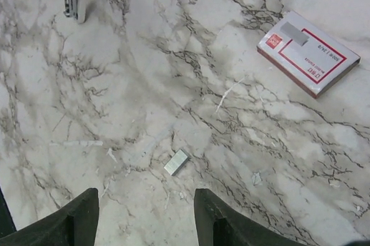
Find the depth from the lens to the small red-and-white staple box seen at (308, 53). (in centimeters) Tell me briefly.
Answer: Depth: 22.0 cm.
